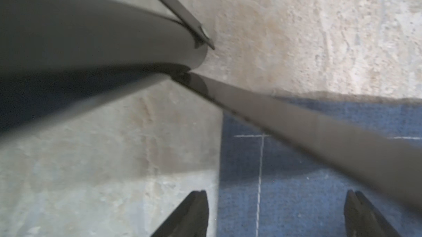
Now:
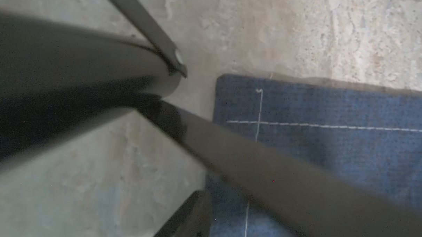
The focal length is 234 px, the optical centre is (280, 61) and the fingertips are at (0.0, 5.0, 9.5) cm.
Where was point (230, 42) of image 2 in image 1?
[229, 71]
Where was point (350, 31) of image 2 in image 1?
[344, 49]
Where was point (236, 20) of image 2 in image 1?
[233, 50]
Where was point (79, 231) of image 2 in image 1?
[118, 236]
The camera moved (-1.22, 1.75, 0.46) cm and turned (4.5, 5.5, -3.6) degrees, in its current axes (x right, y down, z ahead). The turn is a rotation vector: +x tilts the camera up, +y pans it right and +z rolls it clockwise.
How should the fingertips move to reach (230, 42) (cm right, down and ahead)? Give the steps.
Same point in image 1: (229, 71)
Lens distortion: small
Corrected for the turn = (229, 71) rotated by (-4.5, -5.5, 3.6) degrees = (203, 86)
Disparity in y = 86 - 42 = 44 px
Pixels from centre = 86 - 61 = 25 px
Depth = (focal length × move down - pixels from centre × move ahead) / disparity = (234 × 1.75 - 25 × 0.46) / 44 = (409.5 - 11.5) / 44 = 398 / 44 = 9.0 cm
Right of the camera = (x - centre x) × depth / focal length = (230 - 280) × 9.0 / 234 = -1.9 cm
Down from the camera = (y - centre y) × depth / focal length = (42 - 61) × 9.0 / 234 = -0.7 cm
Offset = (right, down, depth) - fingertips = (-1.9, -0.7, 9.0) - (0.0, 5.0, 9.5) = (-1.9, -5.7, -0.5) cm
Between the fingers? no
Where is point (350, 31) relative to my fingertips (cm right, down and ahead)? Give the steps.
Same point in image 1: (344, 49)
Lens distortion: small
Corrected for the turn = (344, 49) rotated by (-4.5, -5.5, 3.6) degrees = (320, 71)
Disparity in y = 71 - 31 = 40 px
Pixels from centre = 71 - 61 = 10 px
Depth = (focal length × move down - pixels from centre × move ahead) / disparity = (234 × 1.75 - 10 × 0.46) / 40 = (409.5 - 4.6) / 40 = 404.9 / 40 = 10.1 cm
Right of the camera = (x - centre x) × depth / focal length = (350 - 280) × 10.1 / 234 = 3.0 cm
Down from the camera = (y - centre y) × depth / focal length = (31 - 61) × 10.1 / 234 = -1.3 cm
Offset = (right, down, depth) - fingertips = (3.0, -1.3, 10.1) - (0.0, 5.0, 9.5) = (3.0, -6.3, 0.6) cm
Between the fingers? no
